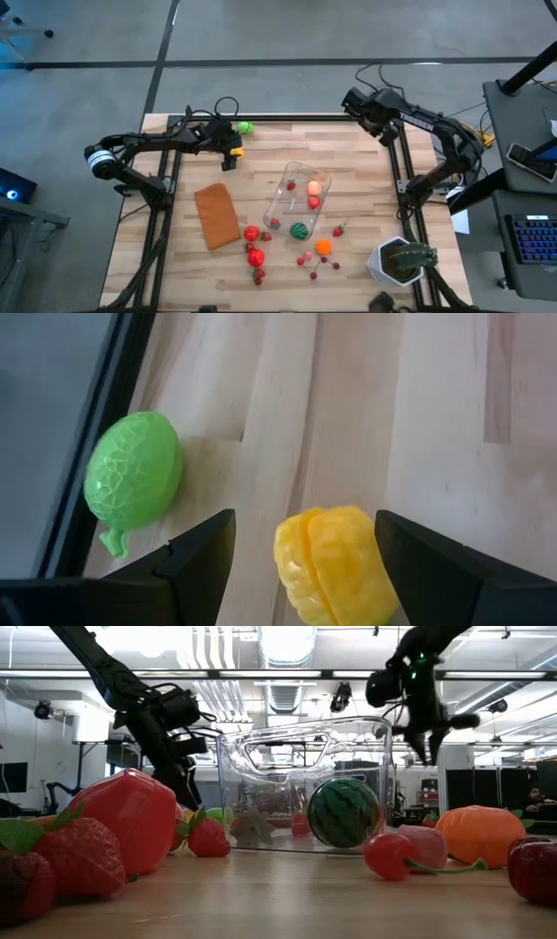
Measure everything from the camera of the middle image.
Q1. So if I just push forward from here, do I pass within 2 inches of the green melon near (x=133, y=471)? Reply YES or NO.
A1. NO

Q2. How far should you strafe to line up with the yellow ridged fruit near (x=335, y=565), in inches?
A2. About 0.4 inches to the right.

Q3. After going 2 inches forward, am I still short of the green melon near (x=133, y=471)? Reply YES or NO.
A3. NO

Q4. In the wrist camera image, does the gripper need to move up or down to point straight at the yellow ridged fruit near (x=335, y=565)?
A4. Move down in the image.

